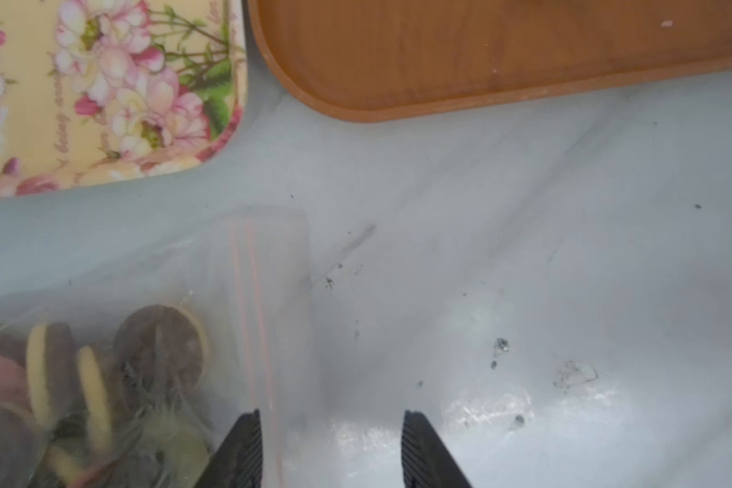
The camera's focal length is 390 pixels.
**In this wrist-camera shot, is the floral tray seen at x=15, y=24 to the right or the left of the brown tray seen at x=403, y=22?**
left

**Which direction on screen, down or up, brings the ziploc bag seen at x=23, y=441 to the floral tray seen at x=15, y=24?**
up

**The brown tray seen at x=403, y=22 is fixed in place; which horizontal direction should the ziploc bag seen at x=23, y=441 be shifted to reach it?**
right

**Moving 4 inches along the pointing direction, do the gripper's fingertips overshoot the brown tray seen at x=403, y=22?**
Yes

